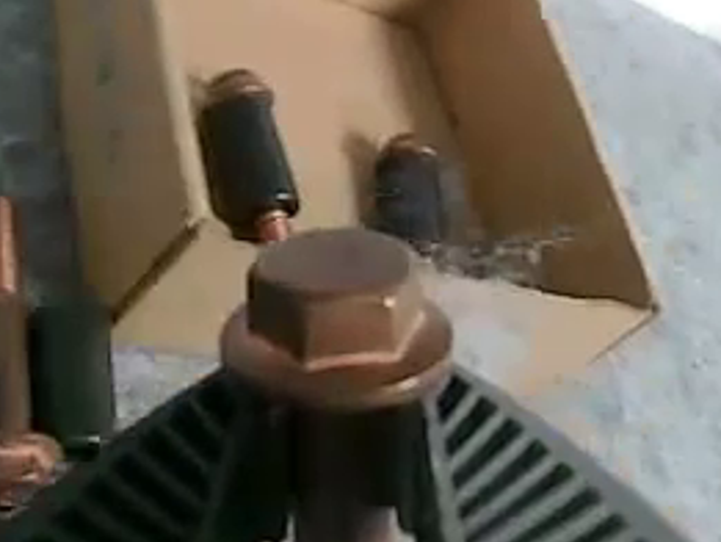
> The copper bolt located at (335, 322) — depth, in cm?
11.3 centimetres.
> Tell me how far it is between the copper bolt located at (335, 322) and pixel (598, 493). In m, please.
0.027 metres.
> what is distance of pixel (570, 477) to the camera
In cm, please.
10.6 centimetres.
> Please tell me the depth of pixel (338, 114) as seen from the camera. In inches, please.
15.3 inches.
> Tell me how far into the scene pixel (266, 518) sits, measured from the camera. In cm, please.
11.6 centimetres.
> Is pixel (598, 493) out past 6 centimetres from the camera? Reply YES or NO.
YES.
